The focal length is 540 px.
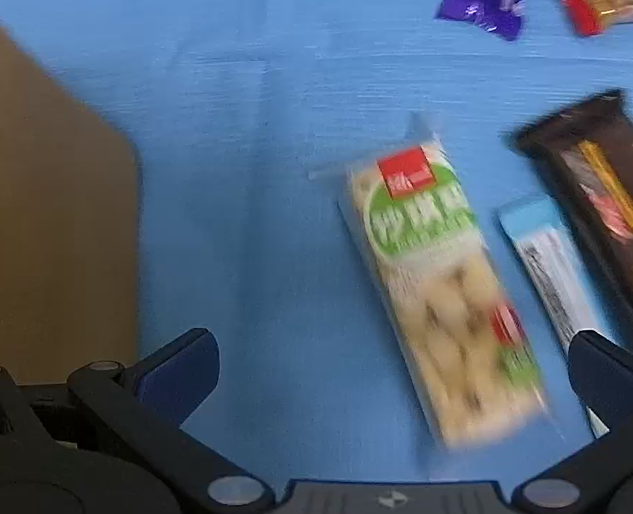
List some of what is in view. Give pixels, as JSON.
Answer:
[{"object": "clear-wrapped green-labelled cracker pack", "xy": [446, 293]}]

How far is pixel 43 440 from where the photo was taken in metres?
0.071

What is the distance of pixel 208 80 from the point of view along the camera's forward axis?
0.245m

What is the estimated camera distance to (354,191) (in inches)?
7.69

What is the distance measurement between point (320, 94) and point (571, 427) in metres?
0.175

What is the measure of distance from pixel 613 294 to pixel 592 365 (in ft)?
0.290

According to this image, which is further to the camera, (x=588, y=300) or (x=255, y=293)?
(x=255, y=293)

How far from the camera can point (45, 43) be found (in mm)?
279

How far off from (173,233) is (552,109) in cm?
17.3

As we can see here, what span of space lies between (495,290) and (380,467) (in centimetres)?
8.2

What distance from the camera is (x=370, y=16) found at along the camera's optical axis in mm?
232

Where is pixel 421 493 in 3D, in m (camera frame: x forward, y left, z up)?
(0.062, -0.012, -0.030)

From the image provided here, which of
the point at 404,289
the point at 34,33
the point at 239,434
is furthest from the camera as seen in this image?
the point at 34,33

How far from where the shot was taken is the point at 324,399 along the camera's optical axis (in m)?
0.204

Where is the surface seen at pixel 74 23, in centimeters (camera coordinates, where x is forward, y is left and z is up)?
(27.6, 14.9, 13.3)

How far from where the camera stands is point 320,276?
215 millimetres

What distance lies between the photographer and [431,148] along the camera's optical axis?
19.2 cm

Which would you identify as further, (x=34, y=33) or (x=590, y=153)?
(x=34, y=33)
